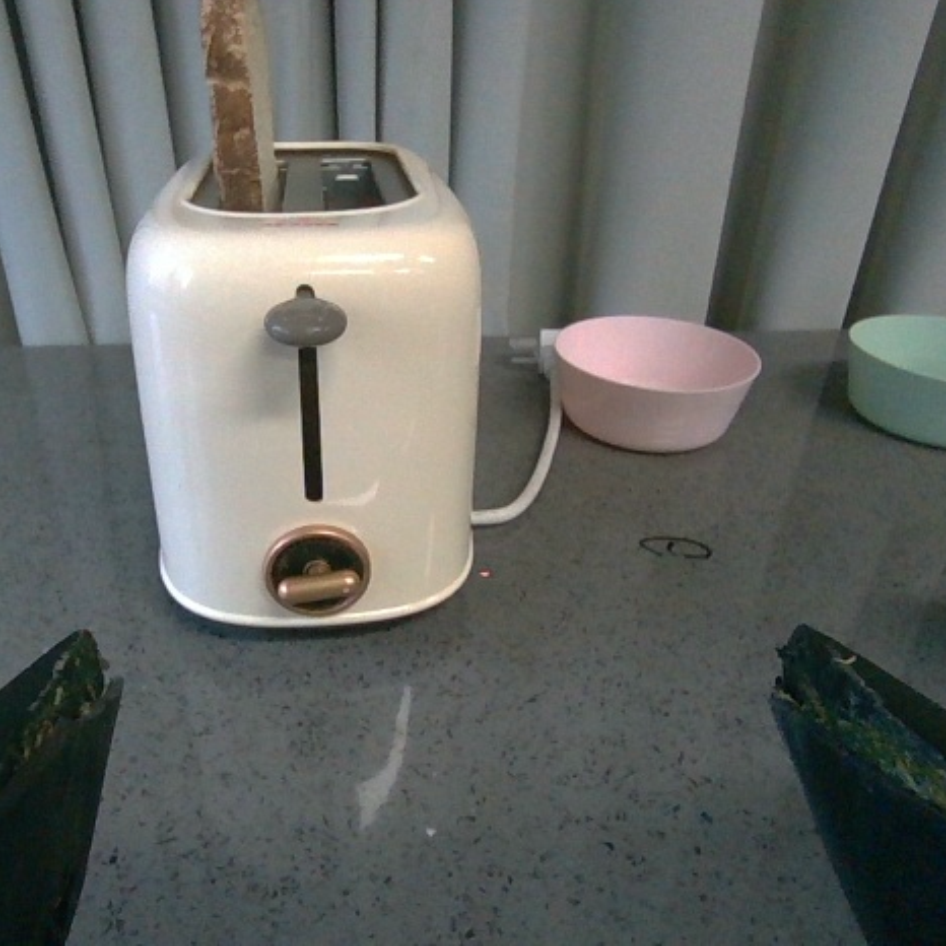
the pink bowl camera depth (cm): 42.8
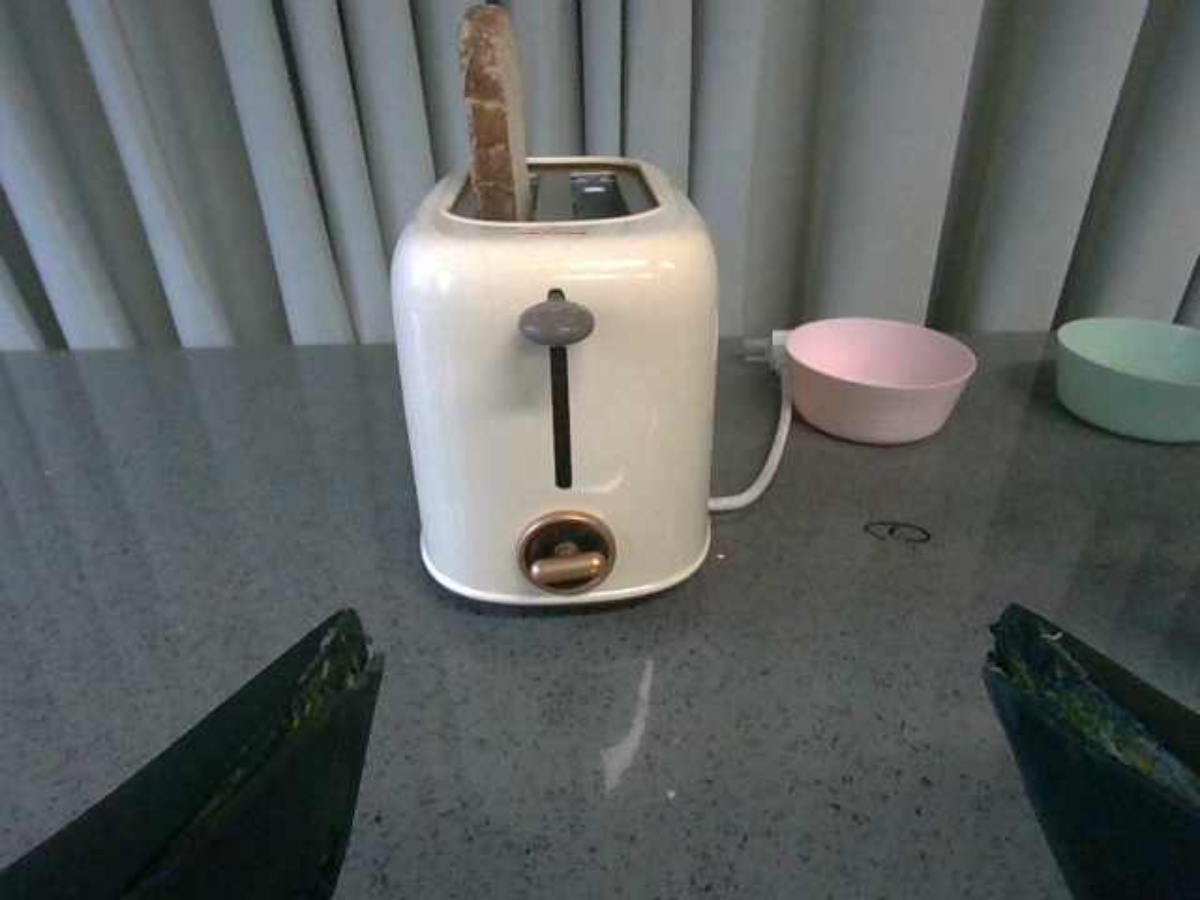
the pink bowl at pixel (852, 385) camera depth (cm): 43.5
